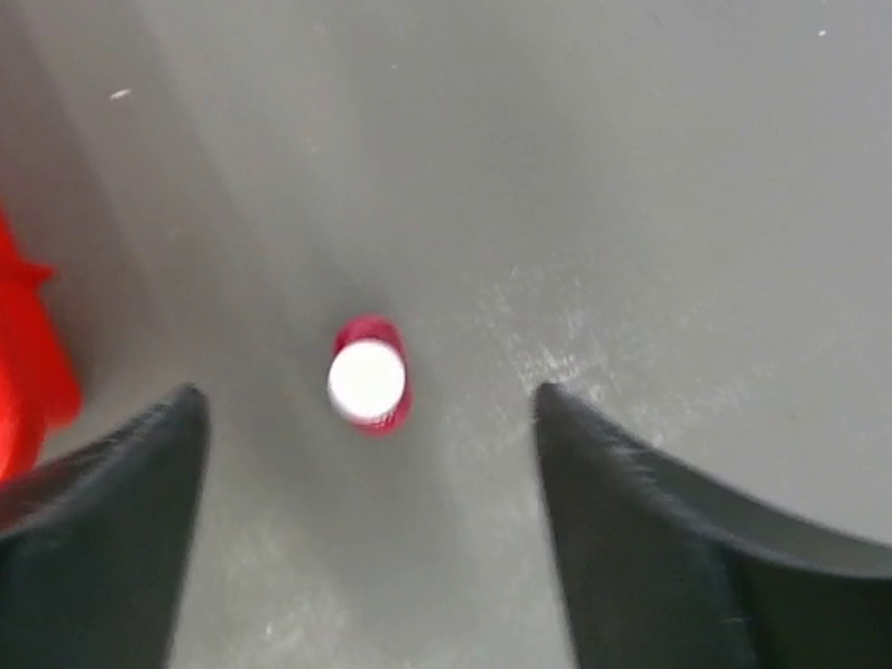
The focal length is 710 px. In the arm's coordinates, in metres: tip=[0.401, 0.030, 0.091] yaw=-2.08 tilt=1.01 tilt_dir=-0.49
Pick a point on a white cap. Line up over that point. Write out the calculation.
White cap: at (368, 373)
Spot straight below the gripper: (375, 398)
Error right in the picture ≈ -0.002 m
Error up in the picture ≈ 0.006 m
Picture right, in the arm's axes = (cos(yaw), sin(yaw)) = (cos(-2.08), sin(-2.08)) = (-0.487, -0.873)
Picture up, in the arm's axes = (-sin(yaw), cos(yaw)) = (0.873, -0.487)
Move = error right × picture right + error up × picture up = -0.002 × (-0.487, -0.873) + 0.006 × (0.873, -0.487) = (0.006, -0.001) m
New position = tip + move = (0.401, 0.030) + (0.006, -0.001) = (0.407, 0.029) m
Distance to move = √(0.006² + (-0.001)²) = 0.006 m
Lined up to begin with (within 0.02 m)? 0.006 < 0.02, so yes
